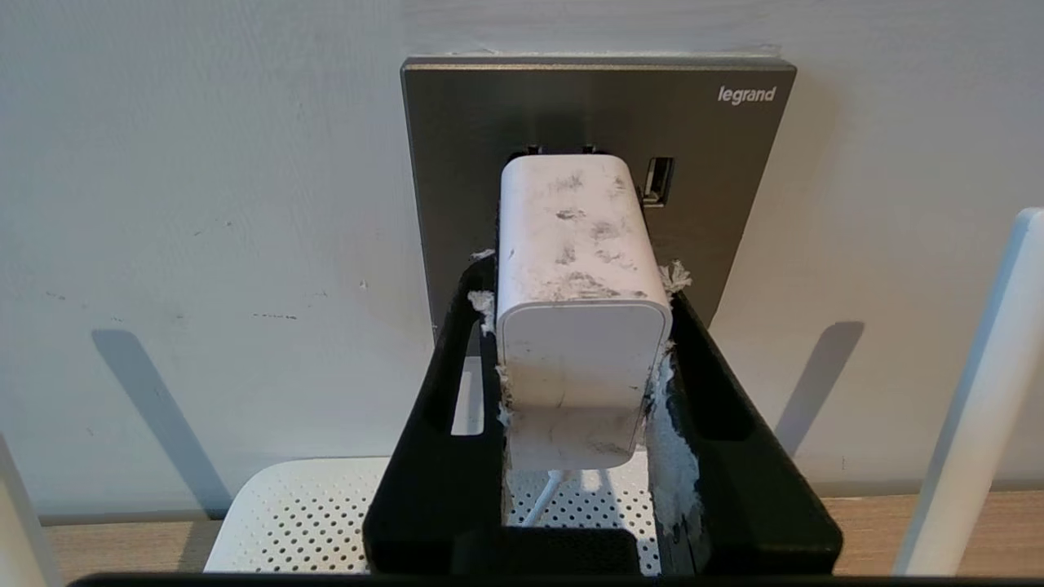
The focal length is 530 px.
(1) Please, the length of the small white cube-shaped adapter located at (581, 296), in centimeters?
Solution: 6.7
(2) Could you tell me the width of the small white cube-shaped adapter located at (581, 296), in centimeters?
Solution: 2.8
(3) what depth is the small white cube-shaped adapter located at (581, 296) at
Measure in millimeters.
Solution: 86
